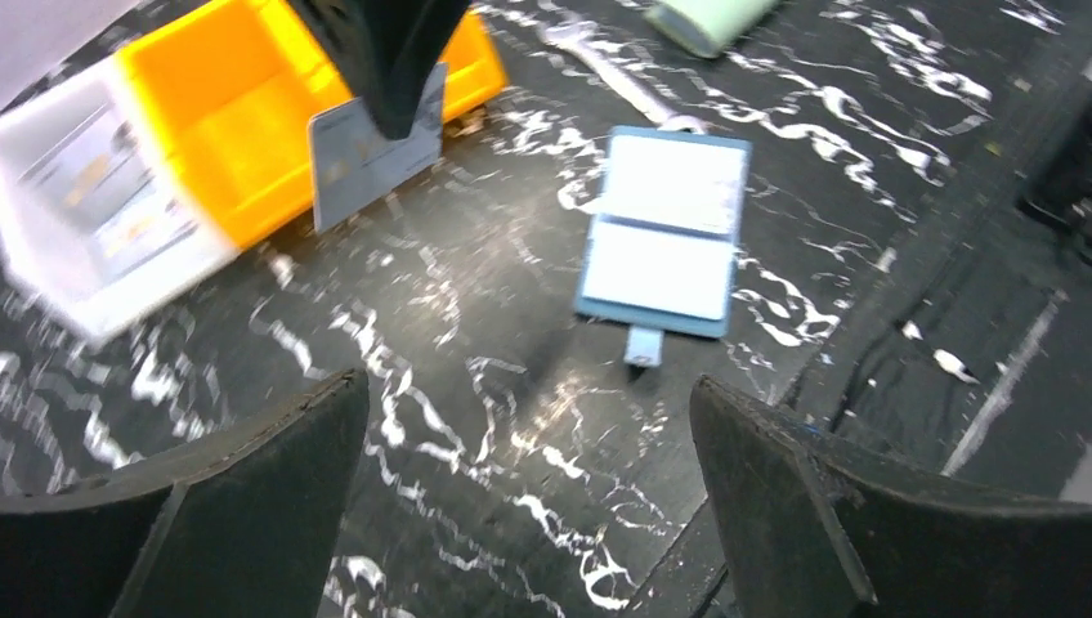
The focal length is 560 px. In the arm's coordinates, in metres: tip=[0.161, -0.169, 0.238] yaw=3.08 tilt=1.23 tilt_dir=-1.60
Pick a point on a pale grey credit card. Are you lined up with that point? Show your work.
Pale grey credit card: at (362, 164)
Going straight down, the gripper lands at: (565, 461)
Gap right in the image ≈ -0.078 m
Gap up in the image ≈ 0.108 m
Image right, in the arm's axes = (cos(yaw), sin(yaw)) = (cos(3.08), sin(3.08)) = (-0.998, 0.062)
Image up, in the arm's axes = (-sin(yaw), cos(yaw)) = (-0.062, -0.998)
Move = gap right × image right + gap up × image up = -0.078 × (-0.998, 0.062) + 0.108 × (-0.062, -0.998) = (0.071, -0.113) m
Goal = tip + move = (0.161, -0.169) + (0.071, -0.113) = (0.232, -0.282) m
Distance to move = √(0.071² + (-0.113)²) = 0.133 m
Lined up (within 0.02 m)? 0.133 ≥ 0.02, so no
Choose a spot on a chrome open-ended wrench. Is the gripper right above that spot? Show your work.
Chrome open-ended wrench: at (567, 35)
Going straight down, the gripper lands at: (565, 461)
Gap right in the image ≈ 0.009 m
Gap up in the image ≈ 0.359 m
Image right, in the arm's axes = (cos(yaw), sin(yaw)) = (cos(3.08), sin(3.08)) = (-0.998, 0.062)
Image up, in the arm's axes = (-sin(yaw), cos(yaw)) = (-0.062, -0.998)
Move = gap right × image right + gap up × image up = 0.009 × (-0.998, 0.062) + 0.359 × (-0.062, -0.998) = (-0.031, -0.358) m
Goal = tip + move = (0.161, -0.169) + (-0.031, -0.358) = (0.130, -0.527) m
Distance to move = √((-0.031)² + (-0.358)²) = 0.359 m
Lined up (within 0.02 m)? 0.359 ≥ 0.02, so no
